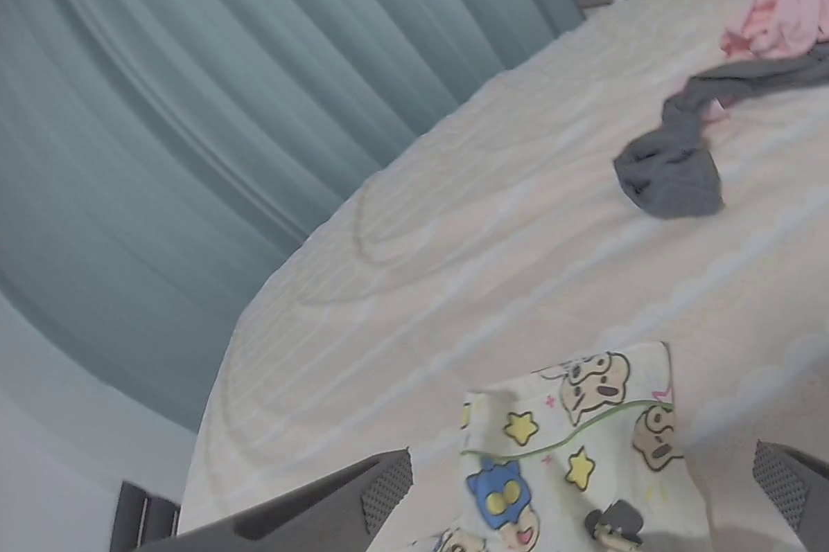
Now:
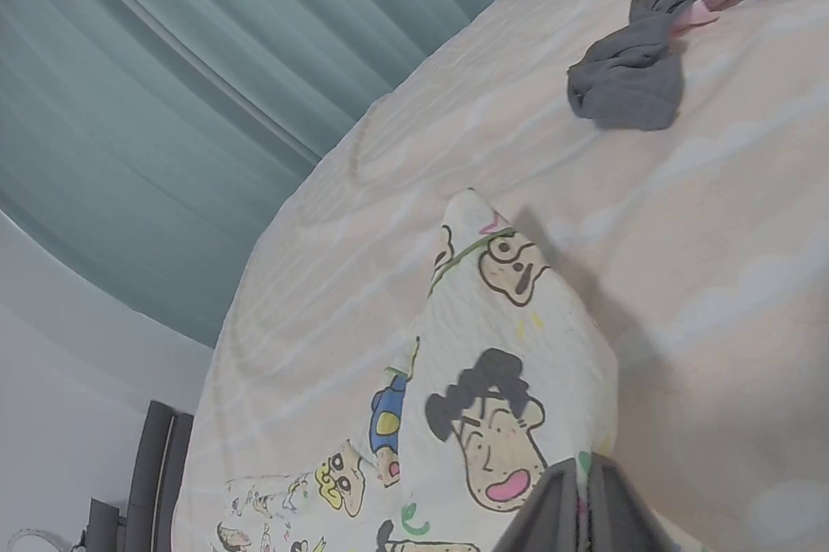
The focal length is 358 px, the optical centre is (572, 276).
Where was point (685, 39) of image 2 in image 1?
[708, 134]
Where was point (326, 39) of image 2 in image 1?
[314, 115]
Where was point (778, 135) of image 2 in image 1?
[810, 219]
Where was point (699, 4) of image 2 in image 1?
[715, 103]
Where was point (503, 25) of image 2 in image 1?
[504, 109]
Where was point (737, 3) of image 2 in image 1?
[742, 100]
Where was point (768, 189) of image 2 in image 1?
[814, 263]
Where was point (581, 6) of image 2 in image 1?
[592, 97]
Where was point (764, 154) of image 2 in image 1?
[804, 235]
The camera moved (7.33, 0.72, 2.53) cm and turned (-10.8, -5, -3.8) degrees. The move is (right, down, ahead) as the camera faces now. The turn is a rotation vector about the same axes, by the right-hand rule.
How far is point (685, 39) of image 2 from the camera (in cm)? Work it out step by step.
Match in image 1: (708, 134)
Lens distortion: too large to triangulate
Depth ~ 23.7 cm
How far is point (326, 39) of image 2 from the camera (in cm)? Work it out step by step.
Match in image 1: (314, 115)
Lens distortion: too large to triangulate
Depth ~ 89.2 cm
